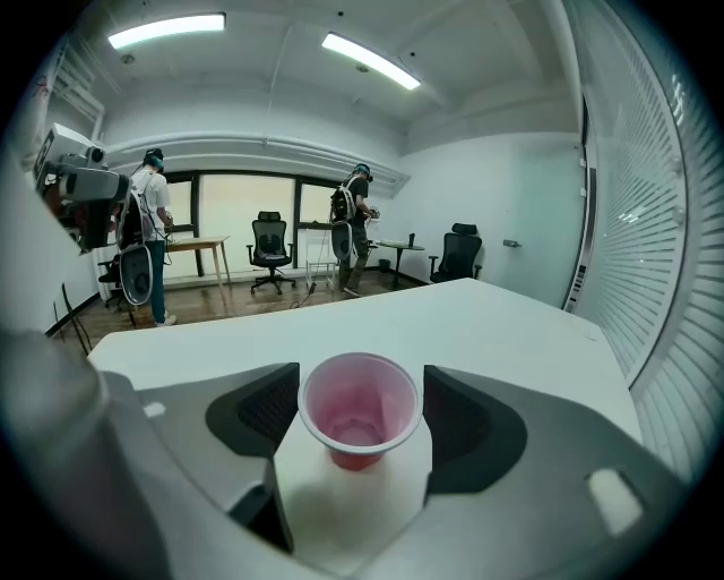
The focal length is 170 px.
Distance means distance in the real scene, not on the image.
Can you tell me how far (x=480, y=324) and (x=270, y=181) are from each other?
356.6 centimetres

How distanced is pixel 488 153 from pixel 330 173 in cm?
264.6

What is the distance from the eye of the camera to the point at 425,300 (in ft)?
1.538

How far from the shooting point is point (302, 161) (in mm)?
2401

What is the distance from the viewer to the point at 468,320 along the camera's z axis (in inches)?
14.53

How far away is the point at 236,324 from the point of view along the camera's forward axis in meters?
0.280

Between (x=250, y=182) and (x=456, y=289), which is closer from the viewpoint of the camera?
(x=456, y=289)

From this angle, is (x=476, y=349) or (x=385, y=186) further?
(x=385, y=186)

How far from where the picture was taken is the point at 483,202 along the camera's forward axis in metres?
2.044

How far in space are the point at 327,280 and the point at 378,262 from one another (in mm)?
1482

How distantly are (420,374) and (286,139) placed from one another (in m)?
2.894

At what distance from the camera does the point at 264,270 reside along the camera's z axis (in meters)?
2.923

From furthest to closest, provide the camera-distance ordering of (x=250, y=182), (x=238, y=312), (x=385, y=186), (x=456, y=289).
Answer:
(x=385, y=186) > (x=250, y=182) > (x=238, y=312) > (x=456, y=289)

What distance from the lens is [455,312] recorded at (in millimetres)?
411

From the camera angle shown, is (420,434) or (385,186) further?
(385,186)

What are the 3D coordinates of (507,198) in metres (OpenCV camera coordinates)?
(1.928, -1.155, 1.749)

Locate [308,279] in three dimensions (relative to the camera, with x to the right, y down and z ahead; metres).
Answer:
(-0.916, -0.109, 2.842)

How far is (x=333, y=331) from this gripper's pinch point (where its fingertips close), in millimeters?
207

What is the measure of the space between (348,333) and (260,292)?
251.8 centimetres

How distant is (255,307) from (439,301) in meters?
2.114

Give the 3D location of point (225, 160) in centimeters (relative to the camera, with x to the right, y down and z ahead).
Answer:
(-215.1, -197.3, 192.3)

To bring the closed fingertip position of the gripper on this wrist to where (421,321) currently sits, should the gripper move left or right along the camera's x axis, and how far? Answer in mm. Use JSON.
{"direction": "right", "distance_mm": 135}

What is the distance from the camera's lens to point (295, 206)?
2.971m

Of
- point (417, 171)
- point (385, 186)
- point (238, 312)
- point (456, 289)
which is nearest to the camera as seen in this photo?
point (456, 289)

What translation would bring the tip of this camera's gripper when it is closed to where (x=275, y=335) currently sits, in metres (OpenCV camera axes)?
(-0.142, 0.033, 0.165)

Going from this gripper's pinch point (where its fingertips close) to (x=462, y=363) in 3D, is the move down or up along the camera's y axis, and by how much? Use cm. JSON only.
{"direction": "down", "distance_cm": 6.7}

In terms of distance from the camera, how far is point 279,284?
2.716 metres
